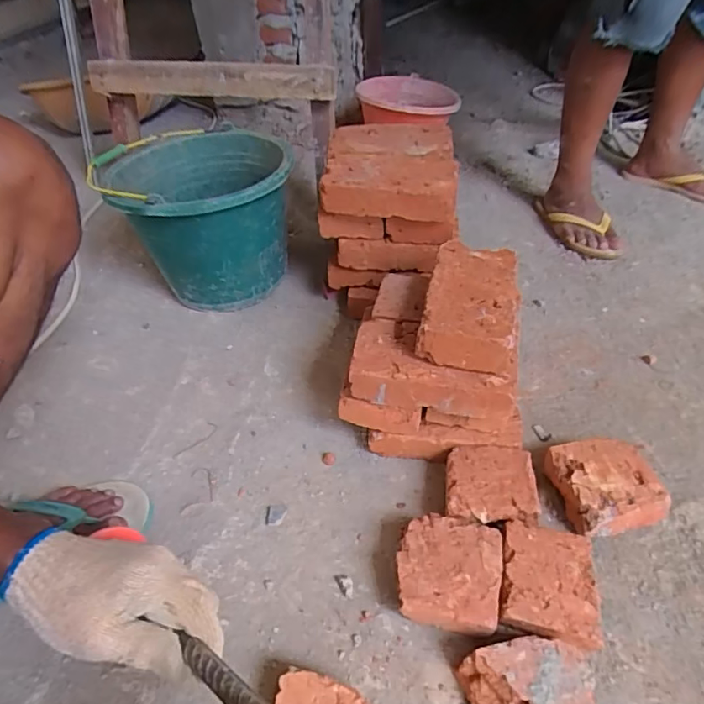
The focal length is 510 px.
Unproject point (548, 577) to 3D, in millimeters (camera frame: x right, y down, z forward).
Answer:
(195, 225, 504)

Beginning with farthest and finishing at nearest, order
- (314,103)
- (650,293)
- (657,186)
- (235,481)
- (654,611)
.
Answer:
(657,186), (314,103), (650,293), (235,481), (654,611)

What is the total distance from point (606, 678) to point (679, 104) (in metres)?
0.979

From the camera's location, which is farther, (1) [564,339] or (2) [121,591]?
(1) [564,339]

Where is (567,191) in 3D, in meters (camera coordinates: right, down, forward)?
(0.405, -0.301, 0.953)

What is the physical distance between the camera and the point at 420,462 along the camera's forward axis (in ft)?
2.176

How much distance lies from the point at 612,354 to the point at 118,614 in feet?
2.379

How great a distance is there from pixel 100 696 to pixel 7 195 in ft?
1.497

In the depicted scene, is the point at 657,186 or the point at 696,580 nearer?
the point at 696,580

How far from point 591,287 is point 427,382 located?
1.584ft

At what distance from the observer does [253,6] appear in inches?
54.50

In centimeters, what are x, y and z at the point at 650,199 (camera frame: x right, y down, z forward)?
(61.0, -31.2, 103.5)

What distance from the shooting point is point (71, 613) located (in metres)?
0.338

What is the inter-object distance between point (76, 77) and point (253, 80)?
0.481 metres

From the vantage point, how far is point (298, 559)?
57.8cm

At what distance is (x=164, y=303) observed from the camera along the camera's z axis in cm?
91.5

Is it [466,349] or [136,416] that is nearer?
[466,349]

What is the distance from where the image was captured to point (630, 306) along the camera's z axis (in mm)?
846

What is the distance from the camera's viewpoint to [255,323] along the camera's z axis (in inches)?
33.76

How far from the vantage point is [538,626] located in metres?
0.481

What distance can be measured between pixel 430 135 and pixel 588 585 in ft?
2.017

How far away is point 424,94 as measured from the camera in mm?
1173

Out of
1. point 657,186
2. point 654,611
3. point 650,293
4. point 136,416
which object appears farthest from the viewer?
point 657,186
